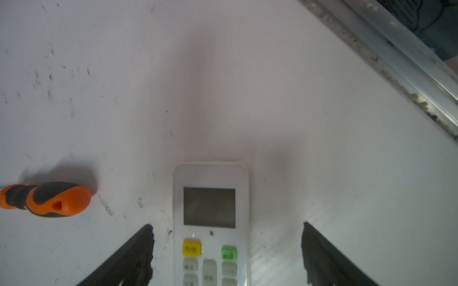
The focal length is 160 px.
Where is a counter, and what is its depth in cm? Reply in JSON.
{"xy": [322, 124], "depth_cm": 11.3}
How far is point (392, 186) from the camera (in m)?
0.107
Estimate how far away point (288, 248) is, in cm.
11.5
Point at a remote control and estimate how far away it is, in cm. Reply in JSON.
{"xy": [211, 178], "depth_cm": 11.0}
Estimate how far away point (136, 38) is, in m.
0.135
